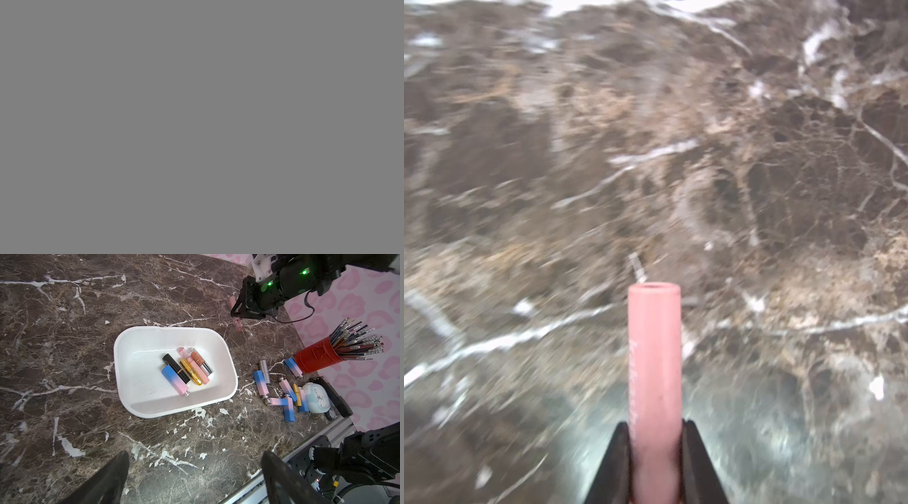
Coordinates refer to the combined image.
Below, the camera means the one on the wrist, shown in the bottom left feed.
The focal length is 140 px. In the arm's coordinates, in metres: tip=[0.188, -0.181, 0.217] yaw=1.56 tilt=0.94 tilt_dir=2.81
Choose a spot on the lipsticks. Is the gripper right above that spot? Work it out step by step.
Lipsticks: pixel (188, 370)
Where the gripper would land: (153, 447)
Offset right in the image ≈ 0.062 m
Offset up in the image ≈ 0.158 m
Image right, in the arm's axes = (cos(yaw), sin(yaw)) = (cos(1.56), sin(1.56)) = (0.011, 1.000)
Image up, in the arm's axes = (-sin(yaw), cos(yaw)) = (-1.000, 0.011)
Move = offset right · image right + offset up · image up = 0.062 · (0.011, 1.000) + 0.158 · (-1.000, 0.011) = (-0.157, 0.064) m
Goal = tip + move = (0.188, -0.181) + (-0.157, 0.064) = (0.031, -0.117) m
Distance to move = √((-0.157)² + 0.064²) = 0.170 m
Lined up (within 0.02 m)? 0.170 ≥ 0.02, so no
